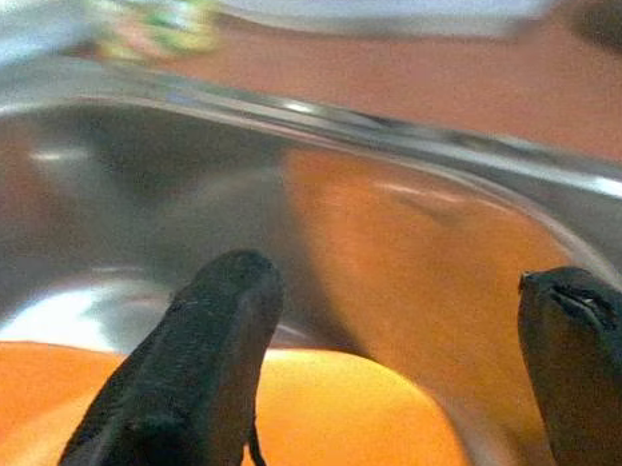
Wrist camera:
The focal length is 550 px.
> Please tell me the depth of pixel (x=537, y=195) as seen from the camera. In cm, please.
approx. 19.3 cm
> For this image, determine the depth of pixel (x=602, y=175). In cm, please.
approx. 19.4 cm
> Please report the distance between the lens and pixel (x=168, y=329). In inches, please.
approx. 2.9 in
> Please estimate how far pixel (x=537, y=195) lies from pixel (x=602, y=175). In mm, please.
approx. 27 mm
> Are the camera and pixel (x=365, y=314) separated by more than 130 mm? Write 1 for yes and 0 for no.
1
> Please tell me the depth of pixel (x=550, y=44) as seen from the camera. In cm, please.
approx. 30.8 cm
